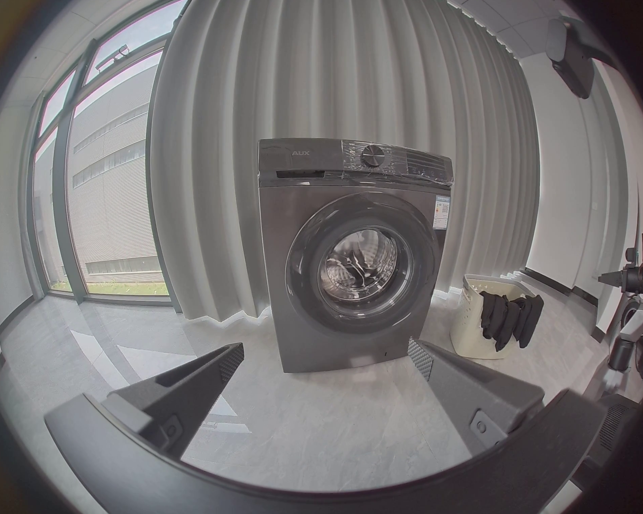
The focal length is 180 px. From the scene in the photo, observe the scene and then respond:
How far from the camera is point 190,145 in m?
0.614

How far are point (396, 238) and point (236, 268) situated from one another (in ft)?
2.603

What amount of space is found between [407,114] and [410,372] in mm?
1349

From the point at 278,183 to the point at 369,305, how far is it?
1.592ft

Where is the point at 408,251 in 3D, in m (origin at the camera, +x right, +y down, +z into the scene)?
(0.266, -0.016, 0.503)

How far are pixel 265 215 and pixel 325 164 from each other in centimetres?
20.1

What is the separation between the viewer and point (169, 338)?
75.6cm

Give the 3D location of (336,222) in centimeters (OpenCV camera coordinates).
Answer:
(3.8, -8.7, 43.8)

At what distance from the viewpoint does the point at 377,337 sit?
57.7cm

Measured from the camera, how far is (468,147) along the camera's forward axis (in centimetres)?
83.5

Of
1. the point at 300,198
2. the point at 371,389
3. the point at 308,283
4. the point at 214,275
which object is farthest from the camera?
the point at 214,275

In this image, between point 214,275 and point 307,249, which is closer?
point 307,249

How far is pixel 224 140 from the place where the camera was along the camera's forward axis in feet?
2.194

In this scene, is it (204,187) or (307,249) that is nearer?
(307,249)

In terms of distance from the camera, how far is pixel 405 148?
0.426 metres

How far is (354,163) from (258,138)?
1.910 feet

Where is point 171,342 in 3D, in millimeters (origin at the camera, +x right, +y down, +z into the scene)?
(-836, 478, 736)

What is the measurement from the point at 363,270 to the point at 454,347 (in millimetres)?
676

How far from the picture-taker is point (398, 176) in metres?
0.432

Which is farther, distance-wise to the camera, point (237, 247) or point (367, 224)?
point (237, 247)

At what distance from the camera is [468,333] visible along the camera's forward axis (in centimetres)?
61.6

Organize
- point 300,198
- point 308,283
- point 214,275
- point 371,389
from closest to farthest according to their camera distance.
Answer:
point 300,198, point 308,283, point 371,389, point 214,275

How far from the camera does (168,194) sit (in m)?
0.692
